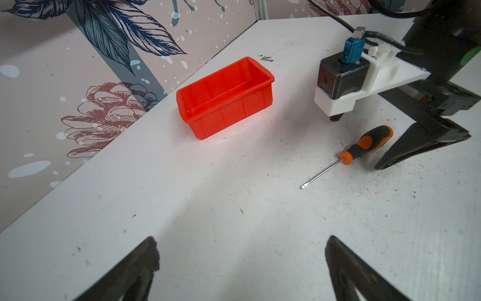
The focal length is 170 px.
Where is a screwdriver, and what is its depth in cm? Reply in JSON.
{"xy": [378, 136], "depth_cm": 23.9}
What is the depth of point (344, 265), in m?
0.08
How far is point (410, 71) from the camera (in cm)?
16.3
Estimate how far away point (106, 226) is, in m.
0.30
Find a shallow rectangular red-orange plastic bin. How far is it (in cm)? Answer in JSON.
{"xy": [238, 84], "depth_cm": 44.4}
